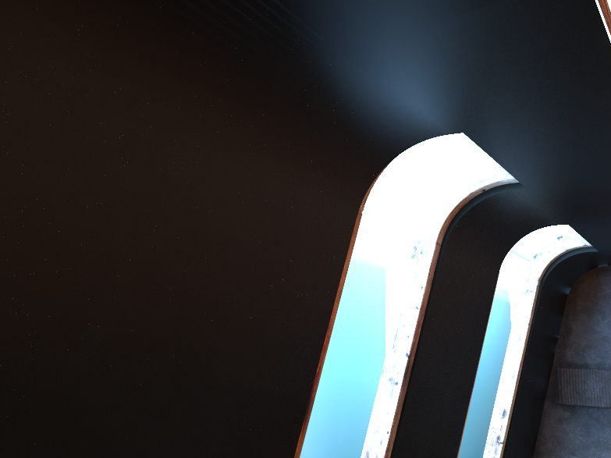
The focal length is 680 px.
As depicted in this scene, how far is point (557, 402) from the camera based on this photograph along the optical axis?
9.33 meters

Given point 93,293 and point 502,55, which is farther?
point 502,55

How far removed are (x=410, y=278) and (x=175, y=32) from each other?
3348 mm

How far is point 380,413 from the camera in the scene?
5.27m

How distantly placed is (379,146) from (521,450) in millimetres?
6238

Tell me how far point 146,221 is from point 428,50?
4.37 feet

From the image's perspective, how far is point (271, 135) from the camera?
315cm

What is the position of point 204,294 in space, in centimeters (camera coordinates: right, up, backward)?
(-45, -28, -306)

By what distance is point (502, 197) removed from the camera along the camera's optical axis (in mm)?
5286

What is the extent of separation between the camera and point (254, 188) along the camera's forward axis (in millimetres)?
3193

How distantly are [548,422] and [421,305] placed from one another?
16.6ft

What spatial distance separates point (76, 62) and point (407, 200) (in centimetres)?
608

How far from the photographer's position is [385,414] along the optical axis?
5.25 metres

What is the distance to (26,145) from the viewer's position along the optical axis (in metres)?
2.15

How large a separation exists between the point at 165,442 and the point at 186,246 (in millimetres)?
857

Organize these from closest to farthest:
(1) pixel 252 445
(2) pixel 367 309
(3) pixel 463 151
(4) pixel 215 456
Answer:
(4) pixel 215 456 < (1) pixel 252 445 < (3) pixel 463 151 < (2) pixel 367 309

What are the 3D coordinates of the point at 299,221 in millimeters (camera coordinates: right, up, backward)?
(-33, 40, -3568)

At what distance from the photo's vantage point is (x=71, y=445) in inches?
103

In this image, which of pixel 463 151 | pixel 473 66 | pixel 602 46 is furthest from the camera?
pixel 463 151

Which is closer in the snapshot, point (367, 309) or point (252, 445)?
point (252, 445)

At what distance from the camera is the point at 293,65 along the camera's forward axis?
2.85m

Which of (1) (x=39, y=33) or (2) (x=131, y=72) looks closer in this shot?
(1) (x=39, y=33)

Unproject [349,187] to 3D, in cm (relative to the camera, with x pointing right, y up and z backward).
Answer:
(25, 24, -389)
